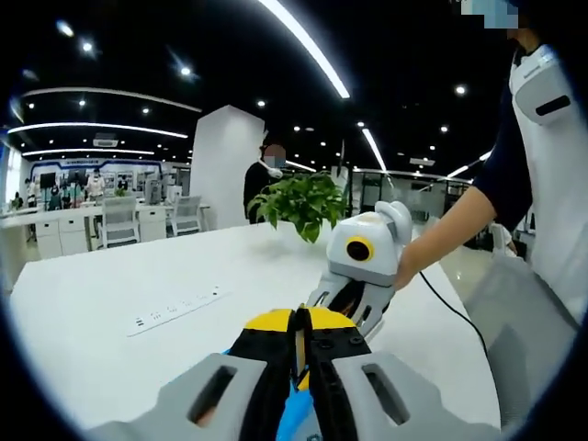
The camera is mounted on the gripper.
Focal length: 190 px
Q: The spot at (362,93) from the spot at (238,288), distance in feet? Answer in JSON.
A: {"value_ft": 11.4}
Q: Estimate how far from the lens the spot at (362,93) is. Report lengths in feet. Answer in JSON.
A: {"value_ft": 8.7}
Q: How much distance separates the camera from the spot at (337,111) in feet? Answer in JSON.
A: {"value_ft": 11.4}
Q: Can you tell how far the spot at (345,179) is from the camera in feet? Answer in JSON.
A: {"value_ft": 7.3}
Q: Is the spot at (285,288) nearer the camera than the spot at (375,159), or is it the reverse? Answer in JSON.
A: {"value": "spot at (285,288)"}
